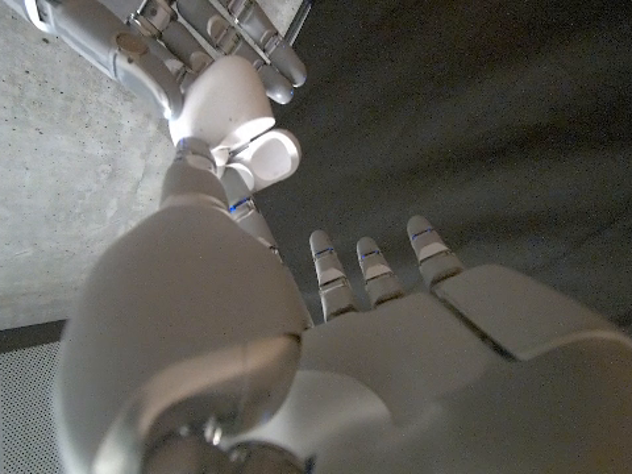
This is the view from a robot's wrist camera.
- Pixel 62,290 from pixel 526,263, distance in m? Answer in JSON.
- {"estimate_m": 1.298}
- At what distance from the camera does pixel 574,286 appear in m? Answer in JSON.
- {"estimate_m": 0.375}
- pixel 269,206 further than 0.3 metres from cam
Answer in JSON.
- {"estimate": true}
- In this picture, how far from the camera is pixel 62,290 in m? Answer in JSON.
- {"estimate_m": 0.982}
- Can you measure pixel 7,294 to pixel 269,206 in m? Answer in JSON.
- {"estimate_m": 0.863}
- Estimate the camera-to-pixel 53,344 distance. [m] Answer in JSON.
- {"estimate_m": 1.029}
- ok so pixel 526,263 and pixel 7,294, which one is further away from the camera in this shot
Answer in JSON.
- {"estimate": "pixel 7,294"}
